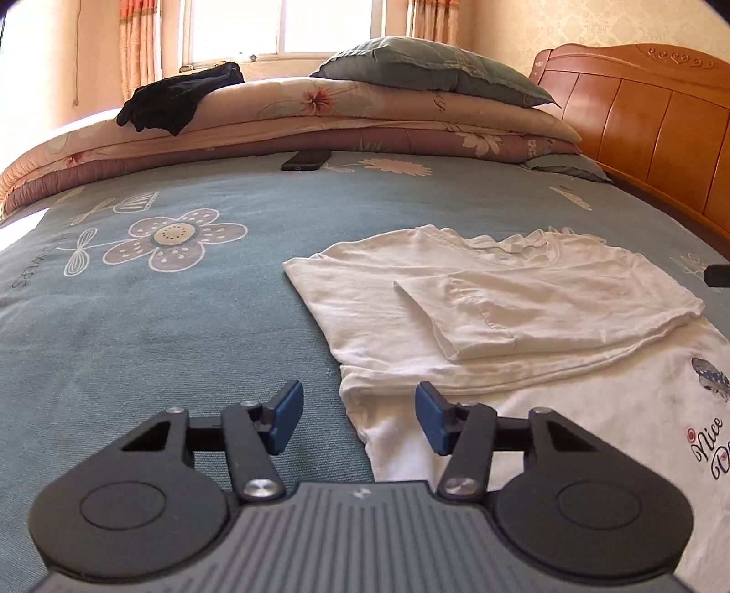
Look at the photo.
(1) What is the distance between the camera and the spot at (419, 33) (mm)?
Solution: Roughly 1721 mm.
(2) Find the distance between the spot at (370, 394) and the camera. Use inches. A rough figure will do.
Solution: Roughly 7 in from the viewpoint.
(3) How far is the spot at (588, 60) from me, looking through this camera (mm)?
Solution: The spot at (588, 60) sits about 944 mm away.
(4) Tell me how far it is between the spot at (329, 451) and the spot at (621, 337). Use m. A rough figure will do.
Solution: 0.26 m or so.
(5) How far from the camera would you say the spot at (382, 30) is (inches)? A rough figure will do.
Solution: Around 71 in.
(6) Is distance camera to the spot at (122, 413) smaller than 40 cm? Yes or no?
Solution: Yes
